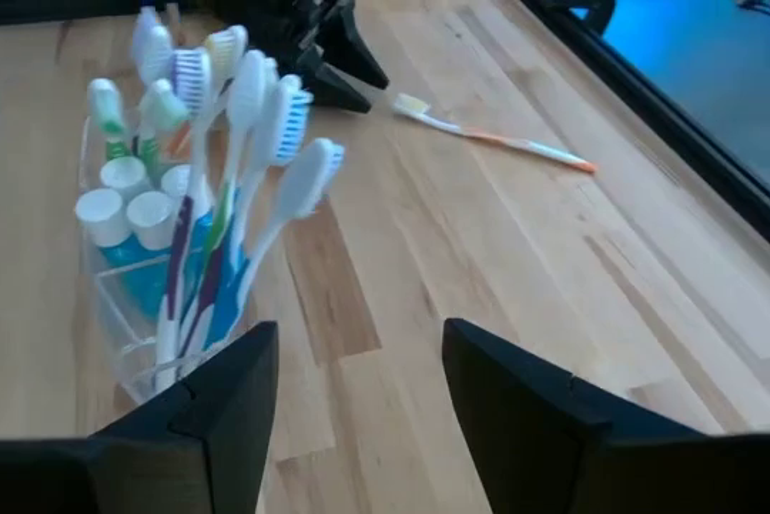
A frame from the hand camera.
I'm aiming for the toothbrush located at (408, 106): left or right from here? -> Right
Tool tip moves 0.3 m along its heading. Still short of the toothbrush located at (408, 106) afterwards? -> Yes
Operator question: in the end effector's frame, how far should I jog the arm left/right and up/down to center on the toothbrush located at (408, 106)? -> Right by 0.067 m and up by 0.036 m
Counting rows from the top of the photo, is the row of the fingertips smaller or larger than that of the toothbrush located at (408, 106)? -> Larger
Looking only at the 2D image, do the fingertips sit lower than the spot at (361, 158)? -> Yes
